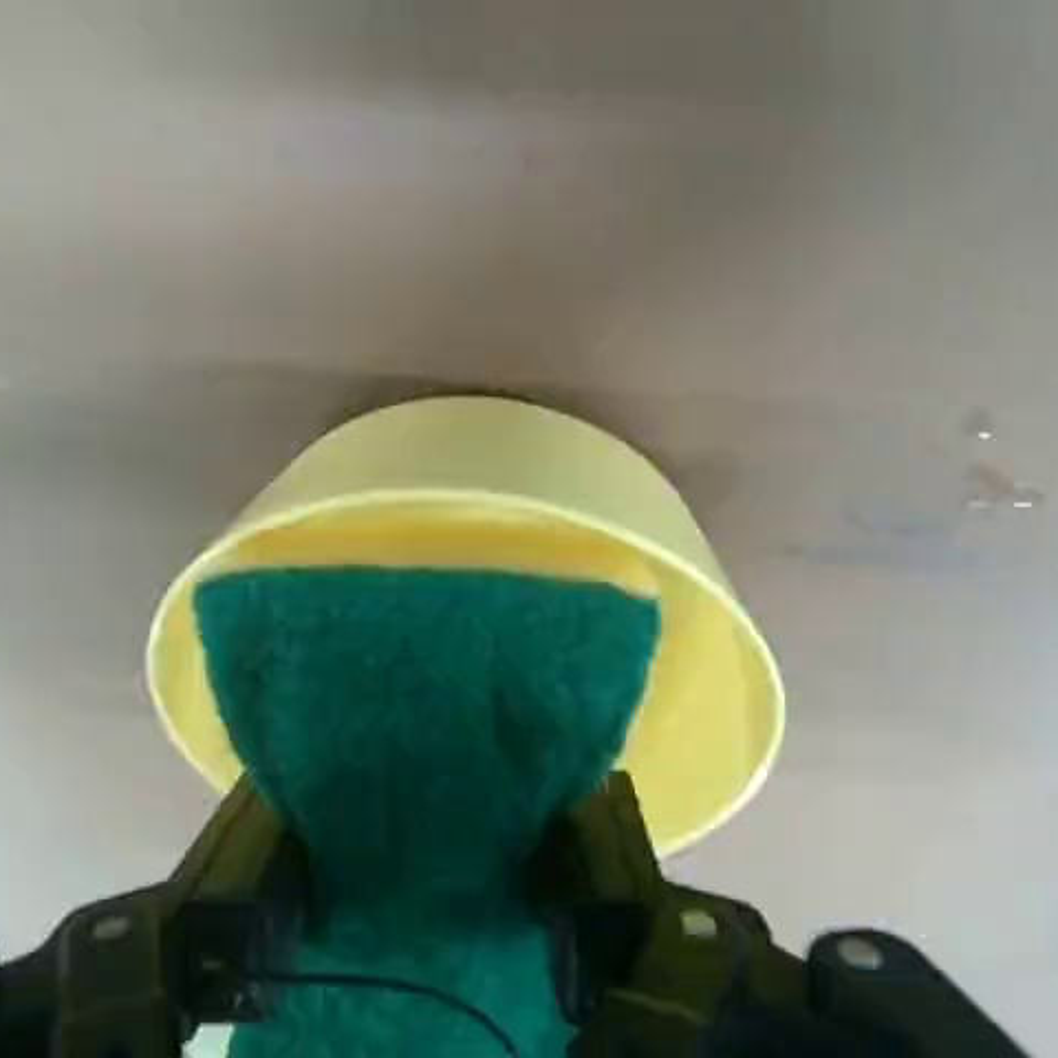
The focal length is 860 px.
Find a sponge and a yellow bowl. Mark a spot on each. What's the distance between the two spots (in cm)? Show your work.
Sponge: at (419, 715), depth ≈ 11.8 cm
Yellow bowl: at (457, 483), depth ≈ 11.7 cm
Offset in the image plane ≈ 3.2 cm
Depth offset = 11.8 − 11.7 = 0.1 cm
Total distance = √(offset in the image plane² + depth offset²) = √(3.2² + 0.1²) = 3.2 cm
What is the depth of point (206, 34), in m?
0.121
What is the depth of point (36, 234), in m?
0.144
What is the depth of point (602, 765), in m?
0.124
